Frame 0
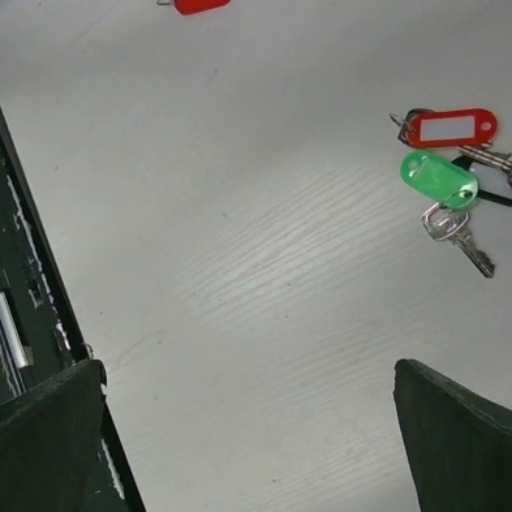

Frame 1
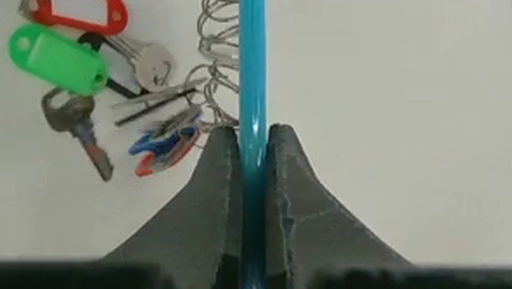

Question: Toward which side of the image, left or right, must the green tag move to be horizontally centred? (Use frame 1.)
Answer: right

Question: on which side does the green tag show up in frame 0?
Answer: right

